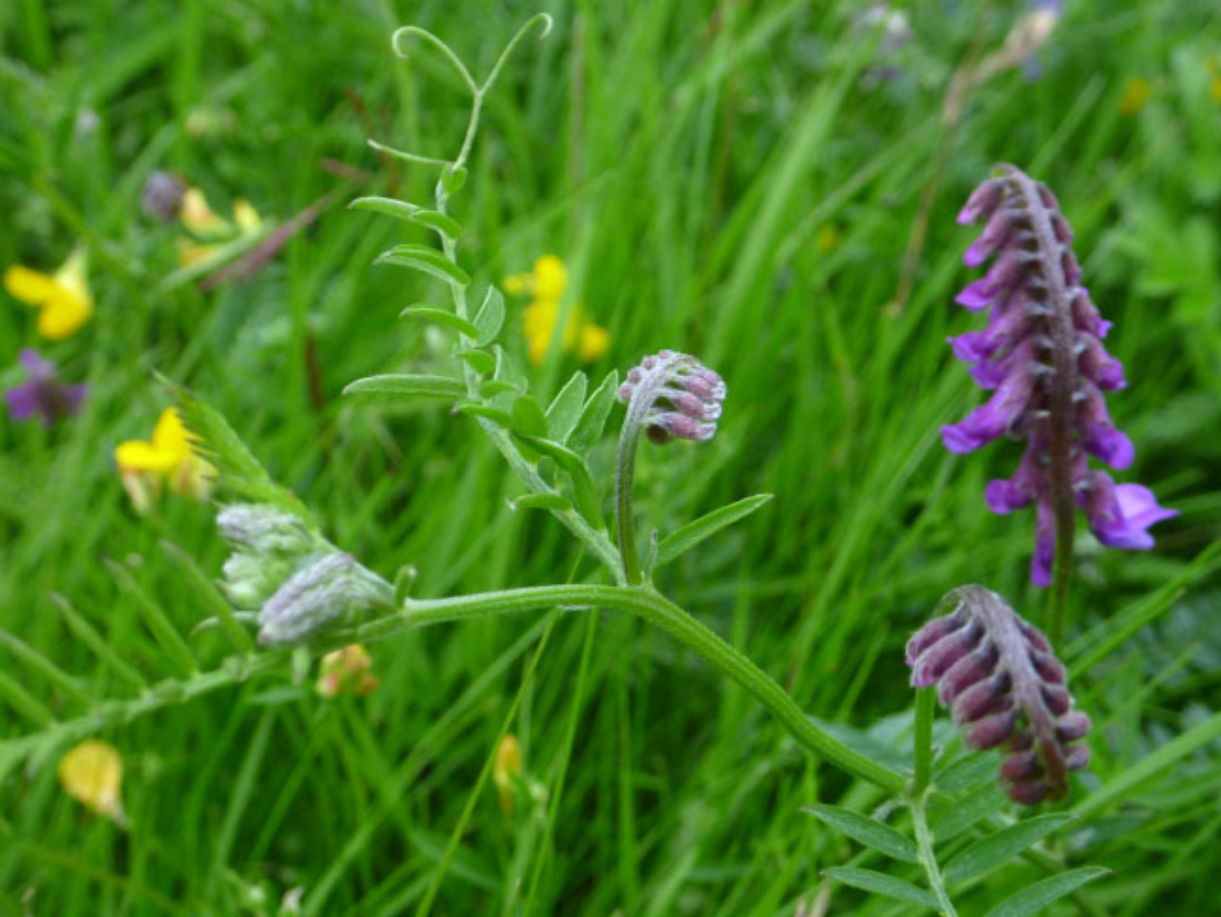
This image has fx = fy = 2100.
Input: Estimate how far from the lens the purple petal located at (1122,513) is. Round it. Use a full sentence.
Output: The distance between the lens and the purple petal located at (1122,513) is 24 cm.
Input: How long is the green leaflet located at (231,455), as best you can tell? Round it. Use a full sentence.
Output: In real life, the green leaflet located at (231,455) is about 2 cm long.
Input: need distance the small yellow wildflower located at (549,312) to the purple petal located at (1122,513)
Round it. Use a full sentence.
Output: The estimated distance from the purple petal located at (1122,513) to the small yellow wildflower located at (549,312) is 14 cm.
